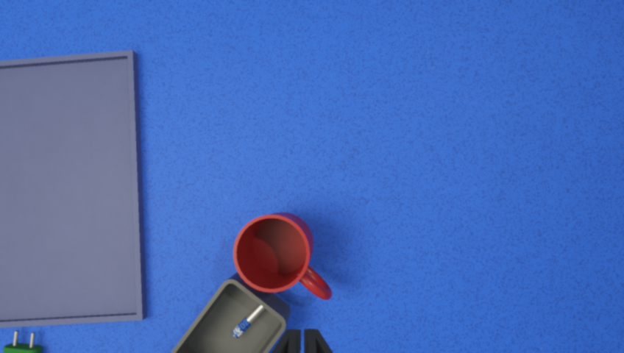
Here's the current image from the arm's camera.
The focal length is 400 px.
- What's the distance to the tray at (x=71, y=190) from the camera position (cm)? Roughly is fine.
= 46
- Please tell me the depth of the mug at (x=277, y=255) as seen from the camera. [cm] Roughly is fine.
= 44
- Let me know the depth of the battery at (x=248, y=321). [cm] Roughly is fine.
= 43
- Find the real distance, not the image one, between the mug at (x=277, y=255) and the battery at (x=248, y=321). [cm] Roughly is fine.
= 7
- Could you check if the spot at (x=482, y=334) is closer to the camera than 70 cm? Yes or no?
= yes
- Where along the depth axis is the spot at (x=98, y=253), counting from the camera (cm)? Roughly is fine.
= 45
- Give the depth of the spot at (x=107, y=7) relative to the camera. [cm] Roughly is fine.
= 47
